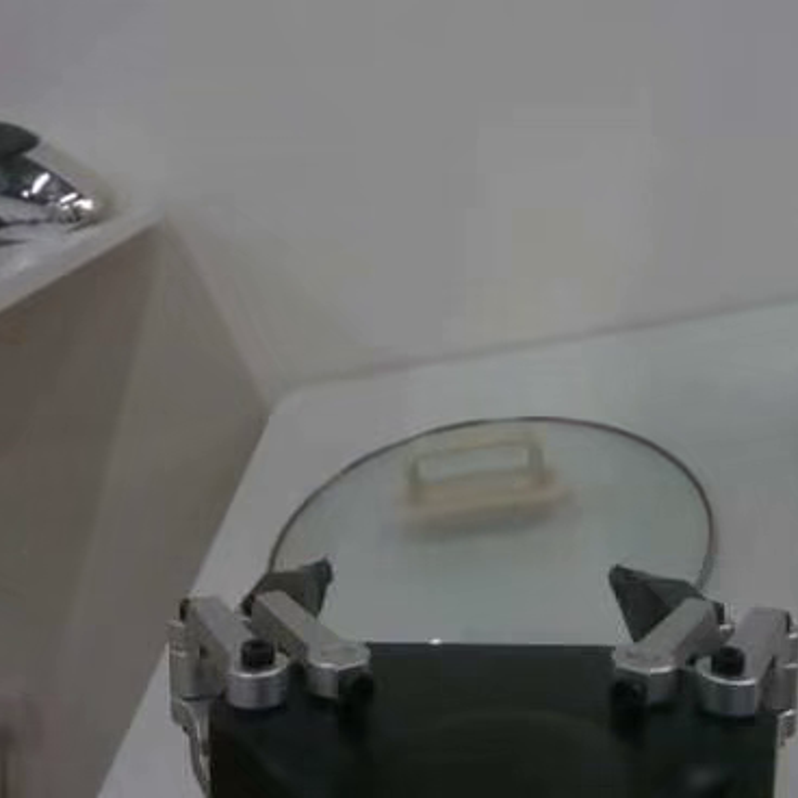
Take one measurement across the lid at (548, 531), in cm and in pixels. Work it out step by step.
True size: about 28.2 cm
Endpoints: (285, 531), (712, 531)
Size in pixels = 712 - 285 = 427 px
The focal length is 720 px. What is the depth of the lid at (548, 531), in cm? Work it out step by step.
Depth = focal length * true size / size in pixels = 720 * 28.2 / 427 = 47.6 cm
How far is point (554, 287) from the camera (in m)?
0.70
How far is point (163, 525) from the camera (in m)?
0.81
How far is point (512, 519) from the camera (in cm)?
46.7
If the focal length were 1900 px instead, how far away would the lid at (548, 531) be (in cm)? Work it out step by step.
Depth = focal length * true size / size in pixels = 1900 * 28.2 / 427 = 125.5 cm
